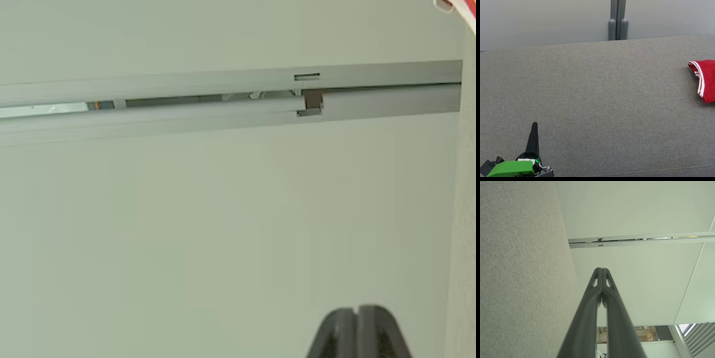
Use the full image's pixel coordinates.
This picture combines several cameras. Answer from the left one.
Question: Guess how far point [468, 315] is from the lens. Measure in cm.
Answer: The camera is 43.0 cm from point [468, 315].

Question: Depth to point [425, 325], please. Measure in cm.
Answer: The depth is 96.5 cm.

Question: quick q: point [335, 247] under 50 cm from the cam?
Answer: no

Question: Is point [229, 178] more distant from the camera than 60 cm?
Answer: yes

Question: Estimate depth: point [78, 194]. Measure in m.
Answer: About 0.874 m from the camera.

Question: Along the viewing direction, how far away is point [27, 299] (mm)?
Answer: Maybe 935 mm.

